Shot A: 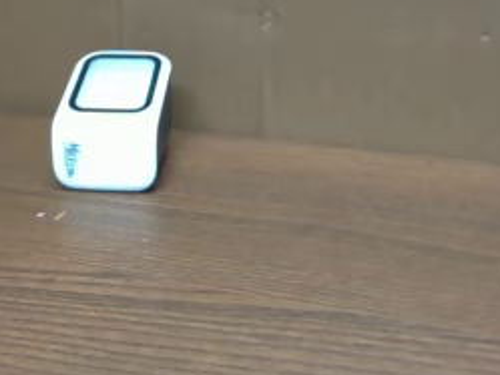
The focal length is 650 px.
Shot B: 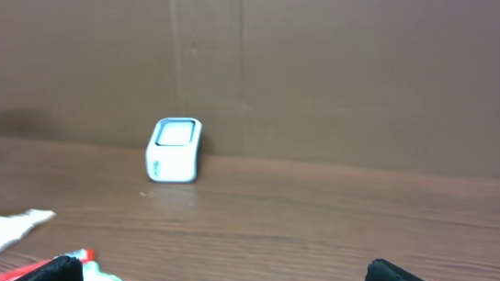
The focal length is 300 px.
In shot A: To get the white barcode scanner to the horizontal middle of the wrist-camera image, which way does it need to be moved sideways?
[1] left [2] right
2
